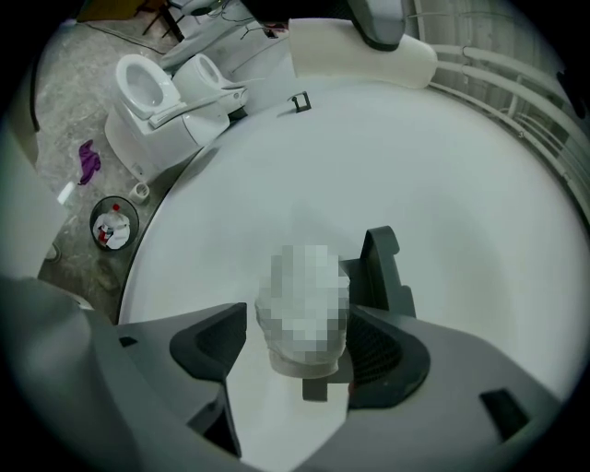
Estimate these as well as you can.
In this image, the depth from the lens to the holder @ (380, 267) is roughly 10.8 centimeters.
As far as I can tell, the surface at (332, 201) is 27.3 centimeters from the camera.
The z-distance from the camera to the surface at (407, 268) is 16.7 centimeters.
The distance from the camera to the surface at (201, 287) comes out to 28.2 centimeters.
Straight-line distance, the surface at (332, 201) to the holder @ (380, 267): 19.2 centimeters.
